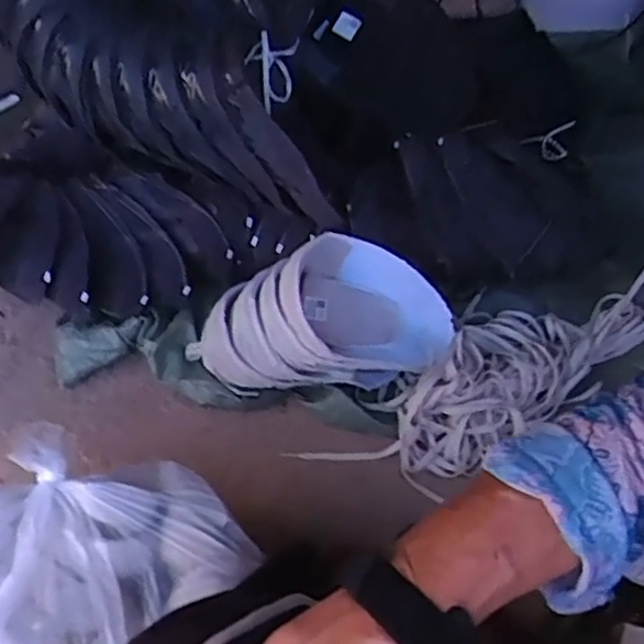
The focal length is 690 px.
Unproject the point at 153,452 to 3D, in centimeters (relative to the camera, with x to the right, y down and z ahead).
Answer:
(-18.2, 14.1, 74.3)

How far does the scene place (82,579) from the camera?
51.5 cm

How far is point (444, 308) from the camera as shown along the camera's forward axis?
0.768 m

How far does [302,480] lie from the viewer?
0.736 metres

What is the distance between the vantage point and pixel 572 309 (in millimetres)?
847

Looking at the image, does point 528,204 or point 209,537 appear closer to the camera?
point 209,537

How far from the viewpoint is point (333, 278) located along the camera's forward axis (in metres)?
0.752

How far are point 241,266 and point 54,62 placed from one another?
292 mm

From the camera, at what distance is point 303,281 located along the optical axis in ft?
2.443

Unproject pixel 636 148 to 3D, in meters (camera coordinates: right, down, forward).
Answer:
(0.448, -0.246, 0.978)

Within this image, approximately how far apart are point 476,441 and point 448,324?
0.435ft

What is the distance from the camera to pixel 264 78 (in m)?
0.738

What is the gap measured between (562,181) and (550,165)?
2.4 centimetres

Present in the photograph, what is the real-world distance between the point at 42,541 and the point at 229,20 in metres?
0.537

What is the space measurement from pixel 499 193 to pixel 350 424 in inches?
11.72

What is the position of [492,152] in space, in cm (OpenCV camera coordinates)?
(18.6, -18.4, 74.6)

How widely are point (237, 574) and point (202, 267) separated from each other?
37.8 cm

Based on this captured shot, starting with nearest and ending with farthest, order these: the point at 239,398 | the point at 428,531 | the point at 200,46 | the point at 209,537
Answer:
the point at 428,531
the point at 209,537
the point at 200,46
the point at 239,398

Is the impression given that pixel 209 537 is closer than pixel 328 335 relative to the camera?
Yes

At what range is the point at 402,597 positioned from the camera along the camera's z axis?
0.291 metres

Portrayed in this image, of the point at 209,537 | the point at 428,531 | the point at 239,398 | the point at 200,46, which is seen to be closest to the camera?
the point at 428,531

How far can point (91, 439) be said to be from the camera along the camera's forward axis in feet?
2.472

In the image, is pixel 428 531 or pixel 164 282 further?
pixel 164 282
